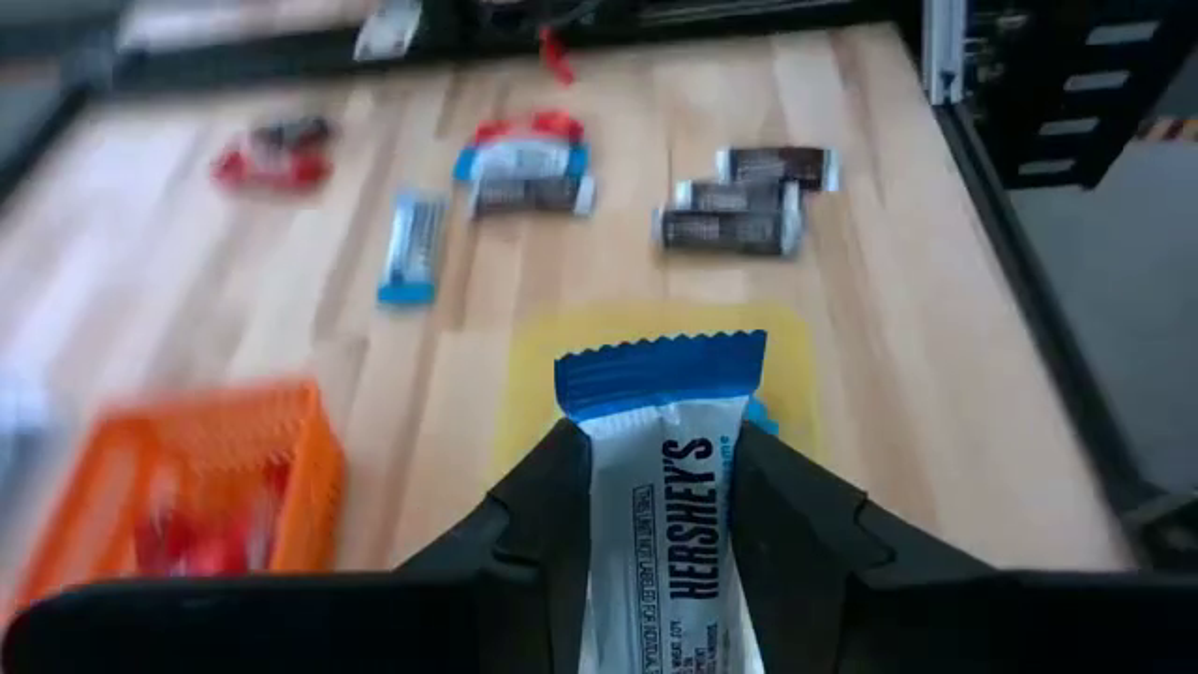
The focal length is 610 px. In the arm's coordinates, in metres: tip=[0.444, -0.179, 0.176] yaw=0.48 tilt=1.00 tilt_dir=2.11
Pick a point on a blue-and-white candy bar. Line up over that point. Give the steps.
Blue-and-white candy bar: pixel (659, 450)
Going straight down, the gripper lands at: (660, 448)
Offset right in the picture ≈ 0.000 m
Offset up in the picture ≈ -0.007 m
Picture right, in the arm's axes = (cos(yaw), sin(yaw)) = (cos(0.48), sin(0.48)) = (0.887, 0.462)
Picture up, in the arm's axes = (-sin(yaw), cos(yaw)) = (-0.462, 0.887)
Move = offset right × picture right + offset up × picture up = 0.000 × (0.887, 0.462) + (-0.007) × (-0.462, 0.887) = (0.003, -0.006) m
New position = tip + move = (0.444, -0.179) + (0.003, -0.006) = (0.447, -0.185) m
Length of the move = √(0.003² + (-0.006)²) = 0.007 m
Lined up before moving (within 0.02 m)? 0.007 < 0.02, so yes
